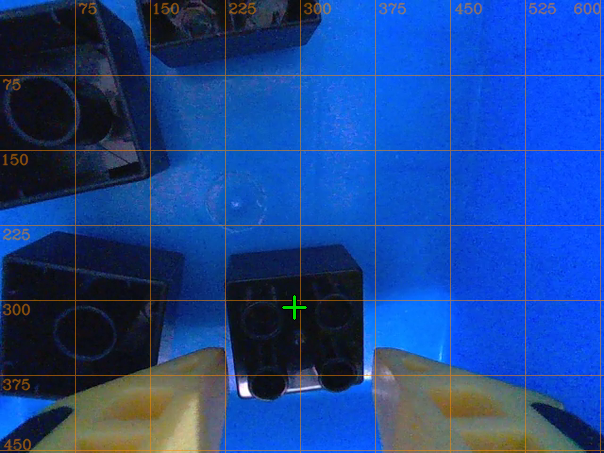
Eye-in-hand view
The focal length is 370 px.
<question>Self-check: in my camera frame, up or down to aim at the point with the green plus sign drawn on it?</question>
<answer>up</answer>
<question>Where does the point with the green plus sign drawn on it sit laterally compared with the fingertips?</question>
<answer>0.1 centimetres to the left</answer>
